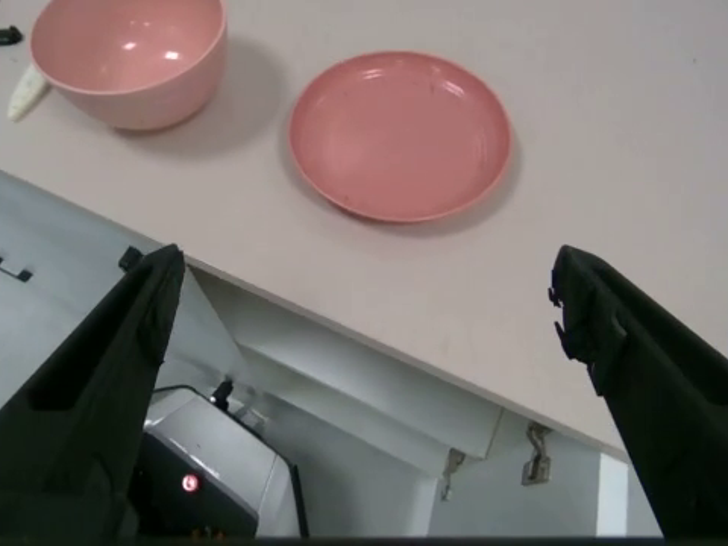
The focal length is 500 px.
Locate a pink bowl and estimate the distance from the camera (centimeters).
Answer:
(129,56), 40.7 centimeters

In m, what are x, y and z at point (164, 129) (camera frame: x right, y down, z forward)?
(-0.163, -0.116, 0.393)

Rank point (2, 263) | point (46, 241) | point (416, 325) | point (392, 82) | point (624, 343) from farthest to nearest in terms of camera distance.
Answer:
point (2, 263) → point (46, 241) → point (392, 82) → point (416, 325) → point (624, 343)

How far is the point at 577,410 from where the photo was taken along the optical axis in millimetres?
297

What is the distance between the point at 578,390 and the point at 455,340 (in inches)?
3.03

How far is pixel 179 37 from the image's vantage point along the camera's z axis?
402 millimetres

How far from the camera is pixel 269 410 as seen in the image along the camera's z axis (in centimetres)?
103.1

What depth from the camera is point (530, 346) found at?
0.315 metres

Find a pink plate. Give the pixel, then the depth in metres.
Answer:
(401, 135), 0.395 metres

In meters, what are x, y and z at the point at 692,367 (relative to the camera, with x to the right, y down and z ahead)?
(0.057, 0.017, 0.089)

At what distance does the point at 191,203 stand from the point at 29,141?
158mm

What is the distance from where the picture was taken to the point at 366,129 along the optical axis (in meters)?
0.396

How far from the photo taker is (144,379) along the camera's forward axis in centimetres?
9.9

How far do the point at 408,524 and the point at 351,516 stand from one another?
11.0 centimetres

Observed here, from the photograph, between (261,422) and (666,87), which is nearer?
(666,87)

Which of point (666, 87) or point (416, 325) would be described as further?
point (666, 87)

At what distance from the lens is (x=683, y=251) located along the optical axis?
34.8cm

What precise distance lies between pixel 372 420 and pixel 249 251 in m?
0.630

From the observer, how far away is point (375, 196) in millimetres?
366
